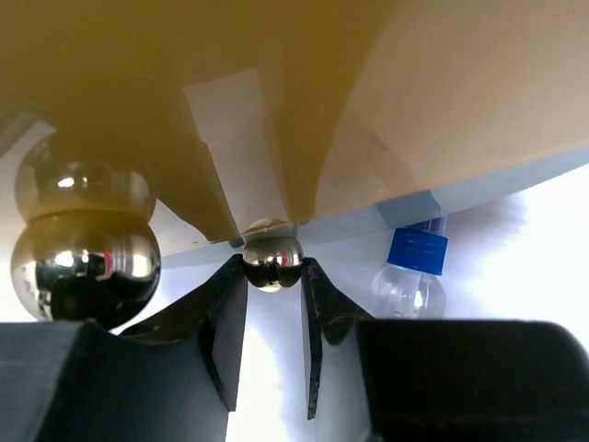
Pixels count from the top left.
Prompt: Please estimate the fingertips' distance from the blue cap seen at (418, 250). [millimeters] Use a full sentence.
Response: Right now, the blue cap seen at (418, 250) is 59 mm from the gripper tips.

Prompt: If the gripper were to line up with the bigger chrome knob seen at (83, 267), would it shift left or right? Use a full sentence.
Response: With respect to the fingers, the bigger chrome knob seen at (83, 267) is located on the left.

